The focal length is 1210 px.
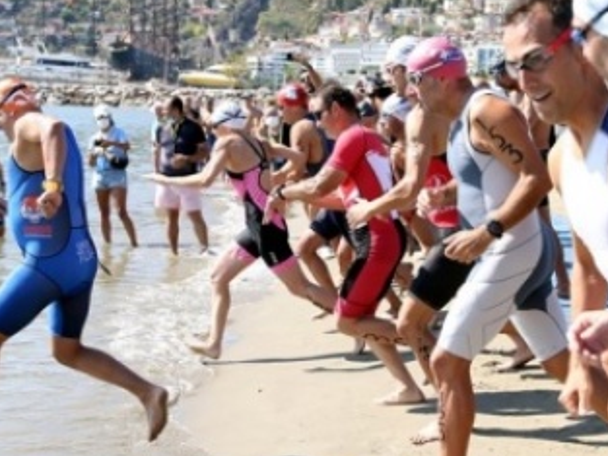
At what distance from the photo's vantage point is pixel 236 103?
9.19 meters

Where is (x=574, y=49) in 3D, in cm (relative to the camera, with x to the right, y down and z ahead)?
(84, -56, 377)

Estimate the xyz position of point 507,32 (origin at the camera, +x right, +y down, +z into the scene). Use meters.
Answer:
(0.66, -0.64, 3.94)

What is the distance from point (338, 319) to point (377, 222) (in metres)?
0.62

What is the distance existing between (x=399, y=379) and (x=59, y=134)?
2556 mm

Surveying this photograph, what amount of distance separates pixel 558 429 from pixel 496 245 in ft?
5.75

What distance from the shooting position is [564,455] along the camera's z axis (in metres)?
6.09

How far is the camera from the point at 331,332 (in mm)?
9971

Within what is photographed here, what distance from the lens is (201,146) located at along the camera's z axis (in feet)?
44.1

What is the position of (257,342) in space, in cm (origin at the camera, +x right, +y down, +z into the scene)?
(-38, 93, 984)

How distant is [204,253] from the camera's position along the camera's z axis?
52.3ft

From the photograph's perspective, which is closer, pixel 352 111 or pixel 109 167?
pixel 352 111

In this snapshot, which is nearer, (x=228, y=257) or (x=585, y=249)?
(x=585, y=249)

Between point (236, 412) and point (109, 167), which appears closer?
point (236, 412)

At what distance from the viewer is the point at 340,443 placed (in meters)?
6.64

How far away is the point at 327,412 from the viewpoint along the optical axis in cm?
736

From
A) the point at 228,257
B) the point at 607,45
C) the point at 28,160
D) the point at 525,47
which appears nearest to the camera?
the point at 607,45

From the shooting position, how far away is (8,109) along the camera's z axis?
653cm

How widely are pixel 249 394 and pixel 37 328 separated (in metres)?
2.99

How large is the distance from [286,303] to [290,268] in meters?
3.29

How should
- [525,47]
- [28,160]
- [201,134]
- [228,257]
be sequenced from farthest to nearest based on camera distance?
[201,134] → [228,257] → [28,160] → [525,47]

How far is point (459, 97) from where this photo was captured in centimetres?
562

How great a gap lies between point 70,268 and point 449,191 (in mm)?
2026
